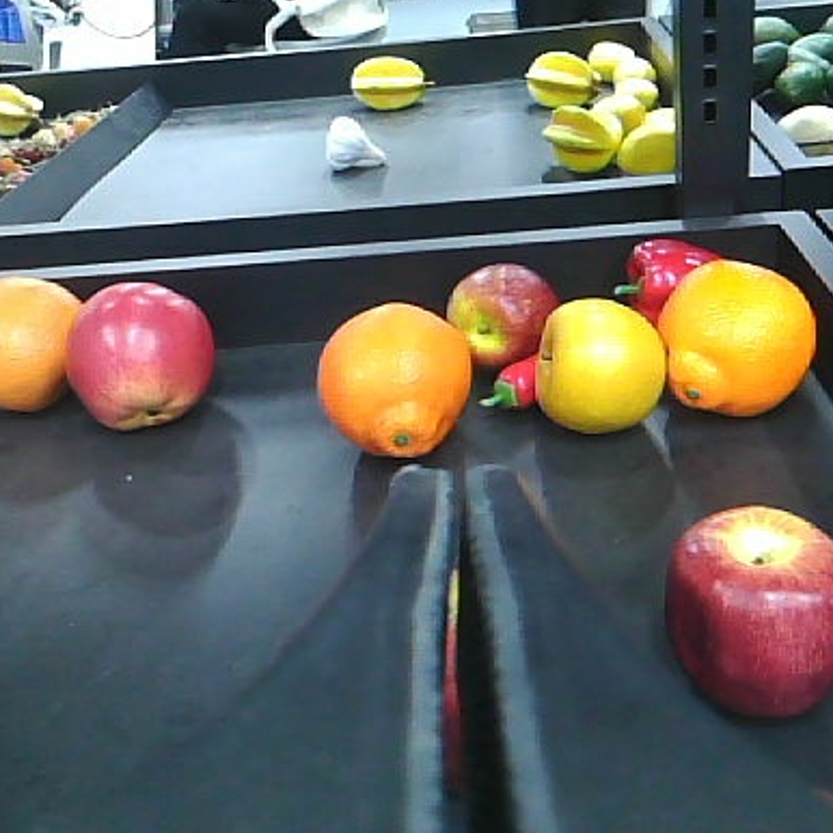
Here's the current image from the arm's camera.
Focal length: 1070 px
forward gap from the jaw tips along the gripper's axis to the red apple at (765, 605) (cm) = 25
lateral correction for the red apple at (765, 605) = right
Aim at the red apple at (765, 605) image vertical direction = down
